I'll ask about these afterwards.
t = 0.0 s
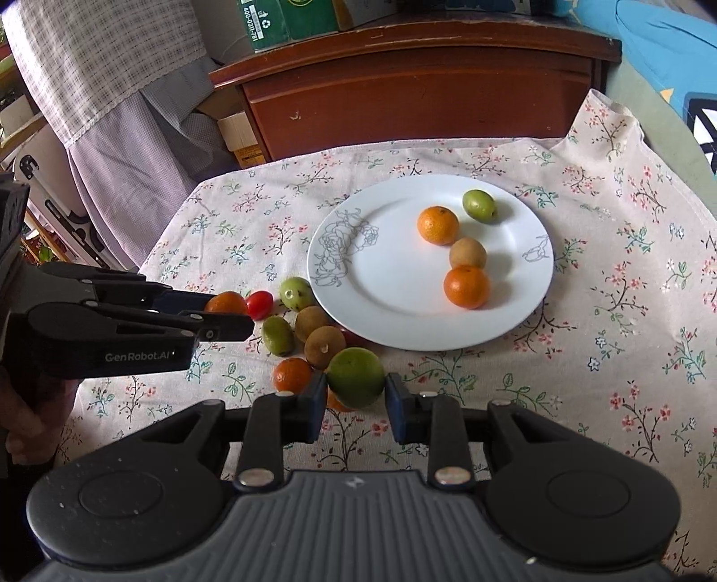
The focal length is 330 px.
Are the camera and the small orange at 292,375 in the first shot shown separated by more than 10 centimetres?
Yes.
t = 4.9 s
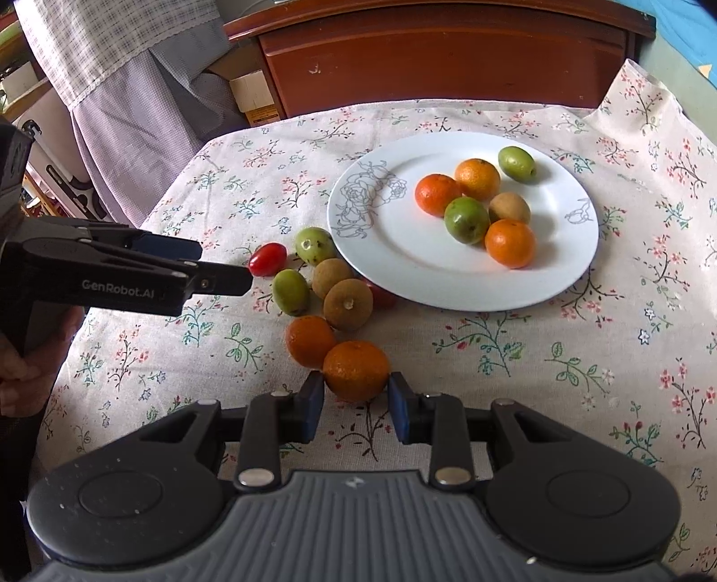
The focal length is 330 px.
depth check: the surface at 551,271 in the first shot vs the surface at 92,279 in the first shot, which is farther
The surface at 551,271 in the first shot.
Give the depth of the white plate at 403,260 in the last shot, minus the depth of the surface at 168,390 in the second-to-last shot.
-4.1 centimetres.
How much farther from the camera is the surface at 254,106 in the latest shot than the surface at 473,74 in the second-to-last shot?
21.5 centimetres.
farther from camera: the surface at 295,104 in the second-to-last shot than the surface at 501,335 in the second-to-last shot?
Yes.
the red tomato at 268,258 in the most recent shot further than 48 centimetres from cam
No.
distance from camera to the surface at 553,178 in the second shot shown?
About 22.9 centimetres.
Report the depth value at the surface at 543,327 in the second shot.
About 17.2 centimetres.
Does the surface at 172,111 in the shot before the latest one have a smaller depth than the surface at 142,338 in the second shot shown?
No.
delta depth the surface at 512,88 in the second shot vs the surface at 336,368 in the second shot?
About 15.5 centimetres.
